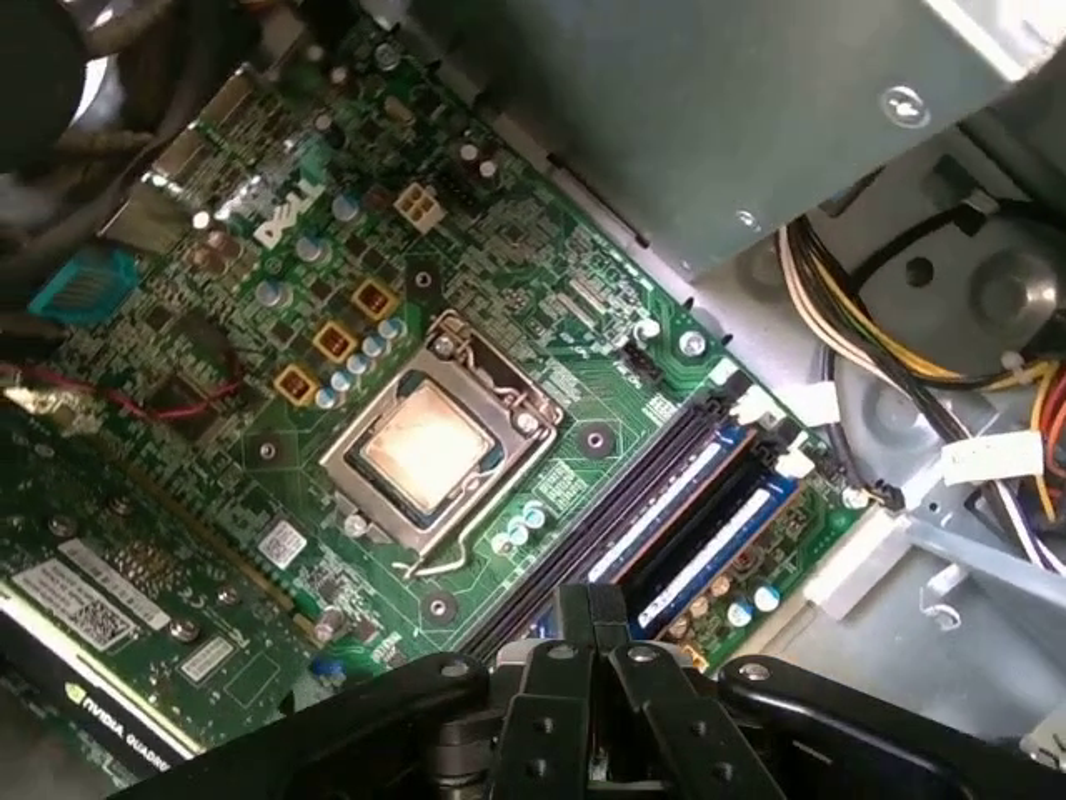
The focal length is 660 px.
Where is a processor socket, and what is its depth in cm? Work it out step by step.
Position in the image: (443, 444)
Edge pixels: (368, 520), (510, 363)
Apparent span = √((510 − 368)² + (520 − 363)²) = 212 px
Actual span ≈ 6.7 cm
Depth = focal length × actual span / apparent span = 660 × 6.7 / 212 = 20.9 cm
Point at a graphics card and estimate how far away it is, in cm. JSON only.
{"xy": [99, 615], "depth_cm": 15.3}
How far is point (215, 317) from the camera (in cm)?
21.1
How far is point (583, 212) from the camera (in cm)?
21.1
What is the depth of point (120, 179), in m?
0.16
